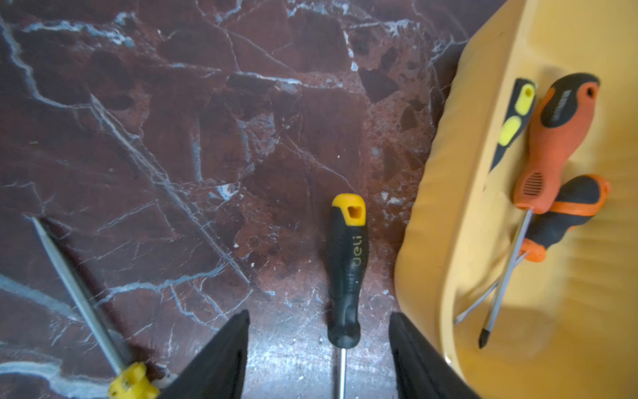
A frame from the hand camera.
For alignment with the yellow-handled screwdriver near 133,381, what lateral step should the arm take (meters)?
Around 0.099 m to the left.
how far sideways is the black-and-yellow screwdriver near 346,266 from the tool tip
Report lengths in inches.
It's 0.7 in to the right.
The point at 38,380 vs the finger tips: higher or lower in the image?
In the image, the point at 38,380 appears lower than the finger tips.
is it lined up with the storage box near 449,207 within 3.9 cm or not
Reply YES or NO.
NO
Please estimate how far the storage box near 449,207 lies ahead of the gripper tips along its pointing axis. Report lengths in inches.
Roughly 1.4 in ahead of the tips.
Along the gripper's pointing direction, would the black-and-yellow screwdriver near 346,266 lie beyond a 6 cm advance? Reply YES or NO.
NO
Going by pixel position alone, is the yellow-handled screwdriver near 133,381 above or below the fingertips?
In the camera image, the yellow-handled screwdriver near 133,381 is below the fingertips.
